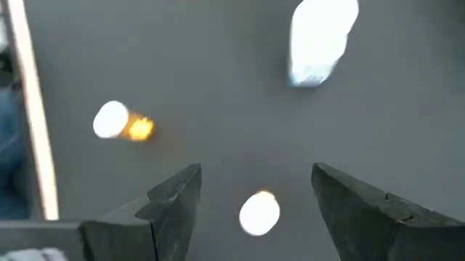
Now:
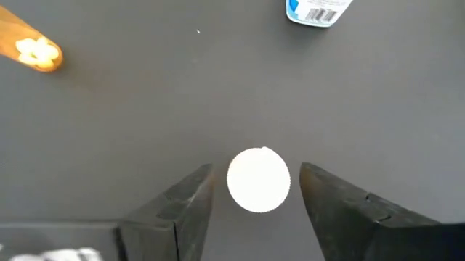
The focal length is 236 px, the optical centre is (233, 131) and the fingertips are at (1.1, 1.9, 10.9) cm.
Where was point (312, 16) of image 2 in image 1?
[308, 80]
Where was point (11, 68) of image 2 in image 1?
[120, 143]
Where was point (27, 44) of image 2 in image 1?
[136, 124]
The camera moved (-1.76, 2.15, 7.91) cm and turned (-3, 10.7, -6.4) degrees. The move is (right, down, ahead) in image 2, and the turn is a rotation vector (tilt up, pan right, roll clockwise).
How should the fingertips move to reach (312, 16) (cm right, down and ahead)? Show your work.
In image 1: (308, 80)
Lens distortion: small
Without the rotation = (308, 80) rotated by (3, -10.7, 6.4) degrees = (268, 75)
Parallax in y = 75 − 16 = 59 px
Pixels from centre = 75 − 131 = -56 px
Depth = (focal length × move down − pixels from centre × move ahead) / parallax = (236 × 2.15 − (-56) × 7.91) / 59 = (507.4 − (-442.96)) / 59 = 950.36 / 59 = 16.1 cm
Right of the camera ≈ 5.4 cm
Down from the camera ≈ -8.0 cm
Offset = (right, down, depth) − fingertips = (5.4, -8.0, 16.1) − (1.1, 1.9, 10.9) = (4.3, -9.9, 5.2) cm
Between the fingers? no
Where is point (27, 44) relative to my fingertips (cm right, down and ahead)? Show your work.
In image 1: (136, 124)
Lens distortion: small
Without the rotation = (136, 124) rotated by (3, -10.7, 6.4) degrees = (81, 96)
Parallax in x = 81 − 27 = 54 px
Pixels from centre = 81 − 233 = -152 px
Depth = (focal length × move right − pixels from centre × move ahead) / parallax = (236 × (-1.76) − (-152) × 7.91) / 54 = (-415.36 − (-1202.32)) / 54 = 786.96 / 54 = 14.6 cm
Right of the camera ≈ -12.9 cm
Down from the camera ≈ -5.4 cm
Offset = (right, down, depth) − fingertips = (-12.9, -5.4, 14.6) − (1.1, 1.9, 10.9) = (-14.0, -7.3, 3.7) cm
Between the fingers? no
